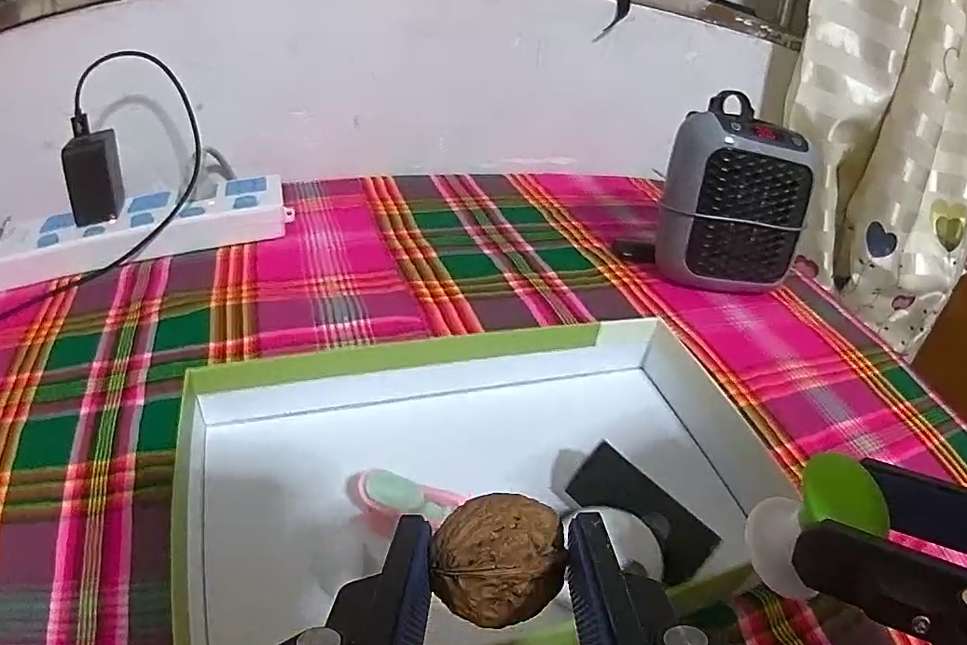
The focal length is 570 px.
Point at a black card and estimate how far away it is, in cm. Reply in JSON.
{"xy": [639, 499], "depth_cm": 22.2}
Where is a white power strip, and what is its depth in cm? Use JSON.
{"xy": [136, 224], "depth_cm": 35.1}
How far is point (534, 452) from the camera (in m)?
0.266
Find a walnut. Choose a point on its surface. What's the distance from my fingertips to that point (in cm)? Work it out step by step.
Where the fingertips would meet: pixel (496, 535), depth ≈ 13.1 cm
Walnut: pixel (496, 560), depth ≈ 10.8 cm
Ahead = object depth − fingertip depth = 10.8 − 13.1 = -2.3 cm
Right of the fingertips ≈ 0.0 cm
Down from the fingertips ≈ -0.1 cm
Straight-line distance = √(ahead² + right² + down²) = √((-2.3)² + 0.0² + (-0.1)²) = 2.3 cm
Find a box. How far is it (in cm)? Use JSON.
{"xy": [424, 367], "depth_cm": 27.1}
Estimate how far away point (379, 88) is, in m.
0.465
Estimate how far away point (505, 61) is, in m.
0.486
